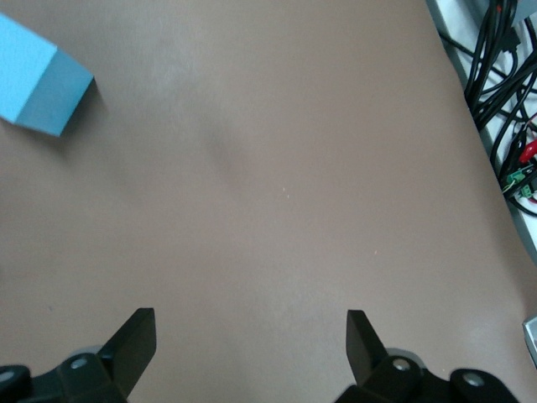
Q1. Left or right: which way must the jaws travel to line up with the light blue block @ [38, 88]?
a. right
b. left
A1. b

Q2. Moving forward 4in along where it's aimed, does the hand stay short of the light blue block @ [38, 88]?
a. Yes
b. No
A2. b

